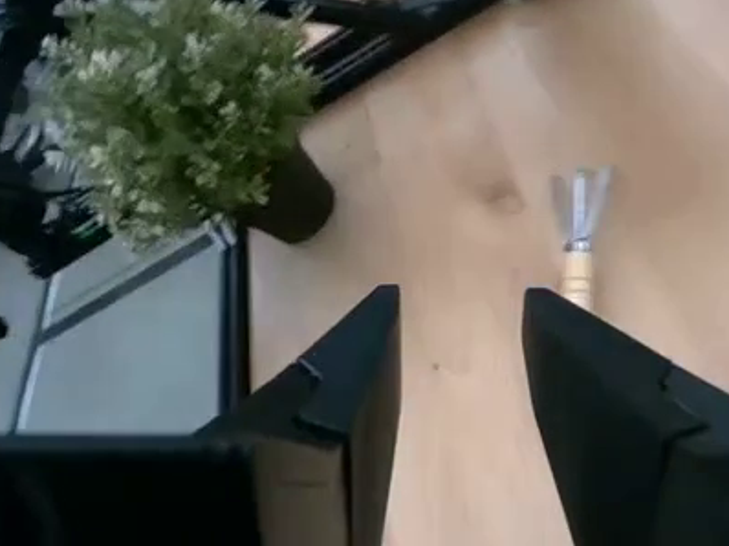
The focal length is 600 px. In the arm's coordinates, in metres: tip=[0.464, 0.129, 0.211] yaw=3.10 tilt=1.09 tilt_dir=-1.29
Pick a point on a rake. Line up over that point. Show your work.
Rake: at (579, 244)
Where the gripper would land: (693, 516)
Error right in the picture ≈ -0.022 m
Error up in the picture ≈ 0.139 m
Picture right, in the arm's axes = (cos(yaw), sin(yaw)) = (cos(3.10), sin(3.10)) = (-0.999, 0.042)
Picture up, in the arm's axes = (-sin(yaw), cos(yaw)) = (-0.042, -0.999)
Move = error right × picture right + error up × picture up = -0.022 × (-0.999, 0.042) + 0.139 × (-0.042, -0.999) = (0.016, -0.140) m
Goal = tip + move = (0.464, 0.129) + (0.016, -0.140) = (0.480, -0.011) m
Length of the move = √(0.016² + (-0.140)²) = 0.141 m
Lined up already (within 0.02 m)? 0.141 ≥ 0.02, so no
